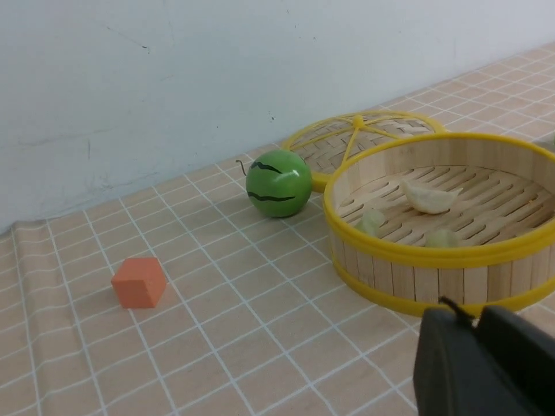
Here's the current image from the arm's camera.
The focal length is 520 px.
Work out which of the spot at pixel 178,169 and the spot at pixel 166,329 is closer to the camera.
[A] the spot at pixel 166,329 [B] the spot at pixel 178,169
[A] the spot at pixel 166,329
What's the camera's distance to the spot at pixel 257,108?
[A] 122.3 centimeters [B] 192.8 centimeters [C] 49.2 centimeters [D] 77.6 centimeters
[D] 77.6 centimeters
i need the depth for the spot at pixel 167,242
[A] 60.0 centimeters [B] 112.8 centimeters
[A] 60.0 centimeters
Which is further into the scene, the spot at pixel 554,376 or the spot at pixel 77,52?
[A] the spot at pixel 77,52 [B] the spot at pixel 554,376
[A] the spot at pixel 77,52
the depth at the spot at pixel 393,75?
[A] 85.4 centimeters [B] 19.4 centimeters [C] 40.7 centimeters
[A] 85.4 centimeters
